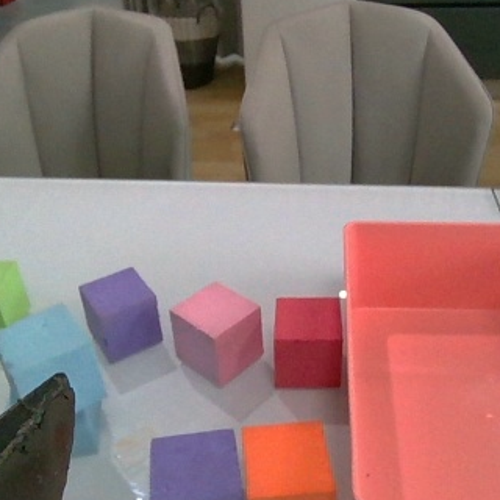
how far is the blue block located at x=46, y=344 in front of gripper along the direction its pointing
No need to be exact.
315 mm ahead.
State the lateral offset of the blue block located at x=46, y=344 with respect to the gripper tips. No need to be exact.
Should be 194 mm left.
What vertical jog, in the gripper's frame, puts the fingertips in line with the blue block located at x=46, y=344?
Move 232 mm down.
